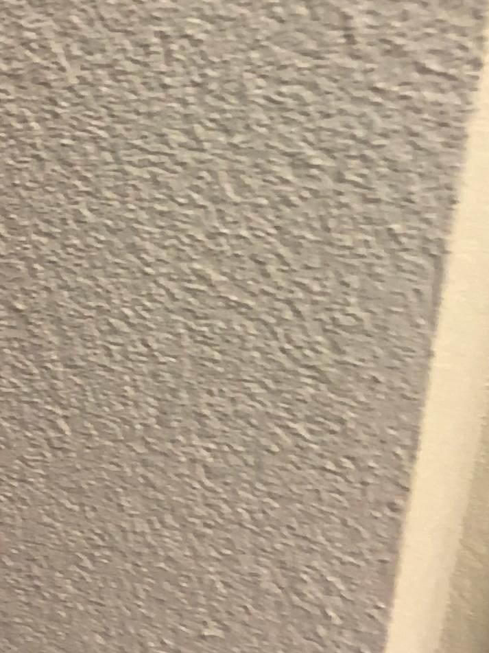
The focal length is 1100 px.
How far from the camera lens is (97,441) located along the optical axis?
18.8 inches

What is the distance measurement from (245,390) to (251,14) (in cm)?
15

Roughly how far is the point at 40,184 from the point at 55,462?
0.14 meters

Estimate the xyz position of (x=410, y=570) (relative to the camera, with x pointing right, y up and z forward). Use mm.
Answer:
(68, -99, 463)

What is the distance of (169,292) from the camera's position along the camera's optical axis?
1.39 feet

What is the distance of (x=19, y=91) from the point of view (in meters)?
0.40

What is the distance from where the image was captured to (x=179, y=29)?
1.20 ft

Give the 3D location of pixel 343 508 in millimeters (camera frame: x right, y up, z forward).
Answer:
(39, -71, 440)

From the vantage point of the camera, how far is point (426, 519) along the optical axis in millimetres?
452

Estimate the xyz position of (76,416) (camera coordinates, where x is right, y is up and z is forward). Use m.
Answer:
(-0.07, -0.04, 0.47)

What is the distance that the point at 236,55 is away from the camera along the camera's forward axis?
362 millimetres

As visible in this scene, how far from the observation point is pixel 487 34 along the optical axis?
336 millimetres

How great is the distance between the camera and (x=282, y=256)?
0.39 m

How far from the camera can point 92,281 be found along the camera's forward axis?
44cm
